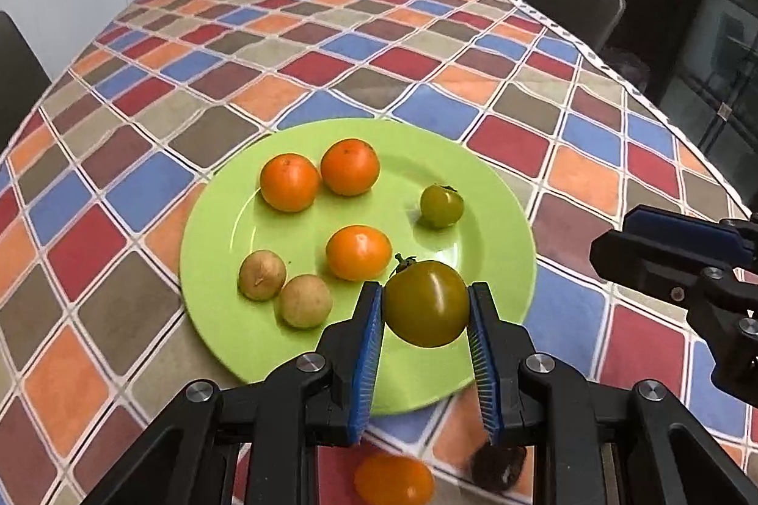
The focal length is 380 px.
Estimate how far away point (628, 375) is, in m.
0.192
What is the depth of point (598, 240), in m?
0.123
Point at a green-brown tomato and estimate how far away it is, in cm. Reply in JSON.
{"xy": [429, 317], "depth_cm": 10.5}
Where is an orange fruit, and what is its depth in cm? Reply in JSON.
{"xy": [393, 484], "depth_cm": 12.3}
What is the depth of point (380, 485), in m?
0.122
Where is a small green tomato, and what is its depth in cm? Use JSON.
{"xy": [441, 205], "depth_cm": 23.7}
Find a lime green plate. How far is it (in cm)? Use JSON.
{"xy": [282, 228], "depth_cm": 23.1}
